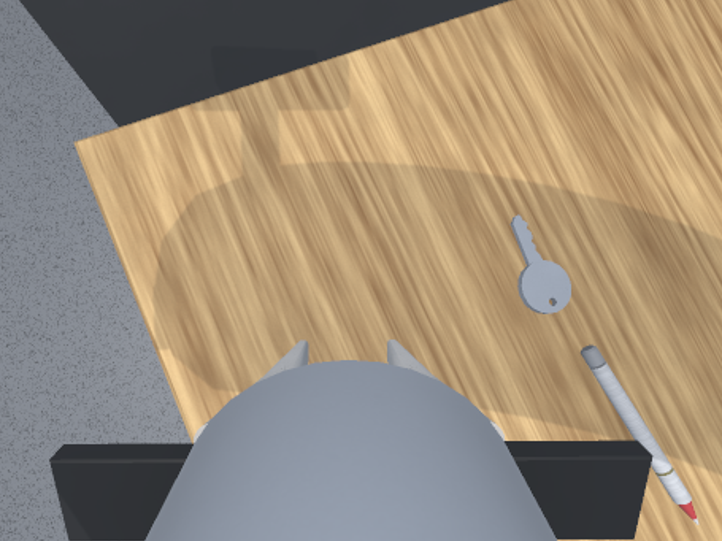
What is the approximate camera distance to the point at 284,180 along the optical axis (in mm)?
201

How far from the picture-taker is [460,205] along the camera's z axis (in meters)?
0.215

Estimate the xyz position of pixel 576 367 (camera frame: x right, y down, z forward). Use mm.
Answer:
(104, 47, 211)

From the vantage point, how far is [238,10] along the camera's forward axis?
314 mm

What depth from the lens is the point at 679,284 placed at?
0.229 m

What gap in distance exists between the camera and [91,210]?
0.859 meters

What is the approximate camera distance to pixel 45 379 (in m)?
0.795

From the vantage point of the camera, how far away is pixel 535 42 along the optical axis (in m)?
0.238

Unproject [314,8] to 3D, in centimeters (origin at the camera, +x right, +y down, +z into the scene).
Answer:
(-3.9, -21.6, 34.9)

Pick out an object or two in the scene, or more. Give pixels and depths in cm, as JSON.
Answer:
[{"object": "key", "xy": [540, 275], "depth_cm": 21.2}, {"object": "pen", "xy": [638, 429], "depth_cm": 20.4}]

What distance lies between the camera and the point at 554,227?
0.727ft
